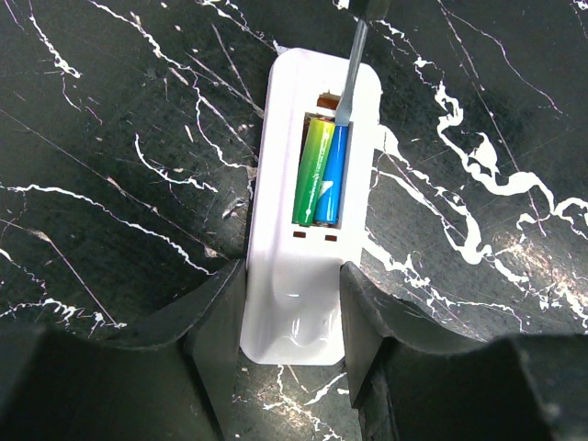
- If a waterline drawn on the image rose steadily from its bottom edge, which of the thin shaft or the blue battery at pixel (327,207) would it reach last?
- The thin shaft
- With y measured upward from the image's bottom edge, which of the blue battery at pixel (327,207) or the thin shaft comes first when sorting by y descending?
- The thin shaft
